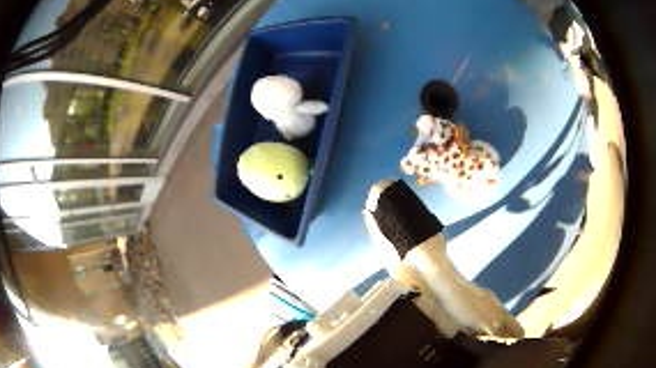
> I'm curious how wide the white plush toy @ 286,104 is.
about 78 millimeters
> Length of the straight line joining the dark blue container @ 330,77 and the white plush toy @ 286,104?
about 132 millimeters
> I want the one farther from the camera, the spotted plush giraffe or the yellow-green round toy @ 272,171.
the yellow-green round toy
